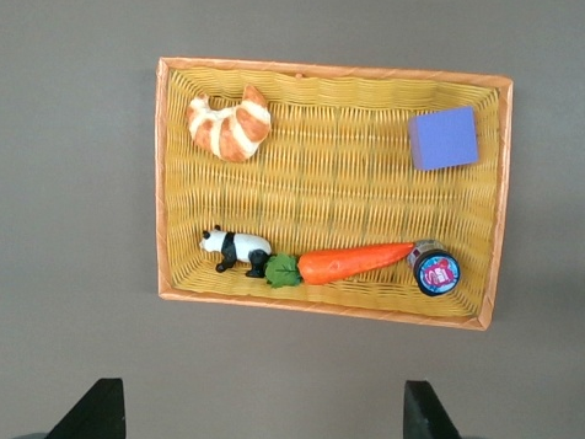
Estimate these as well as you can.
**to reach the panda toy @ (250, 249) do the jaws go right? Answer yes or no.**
No

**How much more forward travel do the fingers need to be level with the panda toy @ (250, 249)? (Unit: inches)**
16.8

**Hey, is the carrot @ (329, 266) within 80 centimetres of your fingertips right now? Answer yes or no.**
Yes

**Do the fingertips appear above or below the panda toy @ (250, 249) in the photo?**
Below

